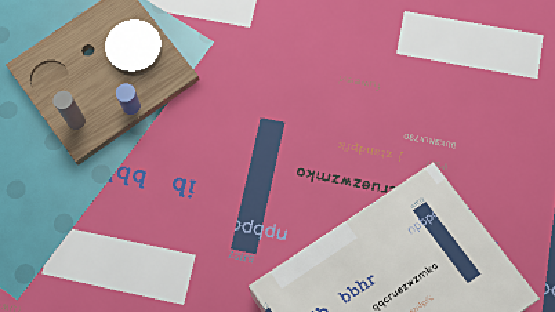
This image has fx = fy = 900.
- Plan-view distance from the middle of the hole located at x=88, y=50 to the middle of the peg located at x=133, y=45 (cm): 4.6
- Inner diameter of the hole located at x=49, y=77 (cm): 3.8
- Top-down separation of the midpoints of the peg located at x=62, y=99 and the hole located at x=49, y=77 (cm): 5.4
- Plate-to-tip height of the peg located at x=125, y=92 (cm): 3.4
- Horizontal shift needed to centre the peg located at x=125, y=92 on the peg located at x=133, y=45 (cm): 5.8
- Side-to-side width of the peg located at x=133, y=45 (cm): 5.4
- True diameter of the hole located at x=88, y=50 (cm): 1.3
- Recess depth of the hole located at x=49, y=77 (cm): 0.5
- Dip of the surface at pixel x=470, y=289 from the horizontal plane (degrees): 0
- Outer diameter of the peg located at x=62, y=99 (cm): 1.8
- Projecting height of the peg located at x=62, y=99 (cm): 5.6
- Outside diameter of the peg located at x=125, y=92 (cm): 1.8
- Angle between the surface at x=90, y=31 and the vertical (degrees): 90
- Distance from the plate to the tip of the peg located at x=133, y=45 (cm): 1.2
